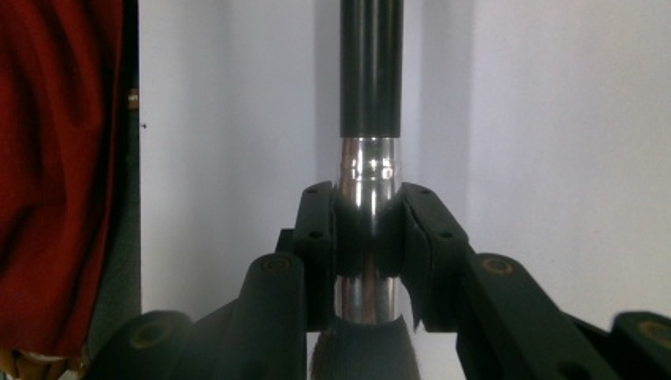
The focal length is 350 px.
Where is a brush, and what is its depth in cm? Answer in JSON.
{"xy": [364, 350], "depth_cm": 7.9}
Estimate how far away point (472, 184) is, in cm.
14.3
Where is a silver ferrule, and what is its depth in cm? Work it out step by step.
Position in the image: (369, 182)
Edges: (367, 138), (367, 323)
Size in the image = 323 - 138 = 185 px
Actual size ~ 4.4 cm
Depth = focal length * actual size / size in the image = 350 * 4.4 / 185 = 8.3 cm
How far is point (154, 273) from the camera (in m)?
0.16
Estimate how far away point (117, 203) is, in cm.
22.1
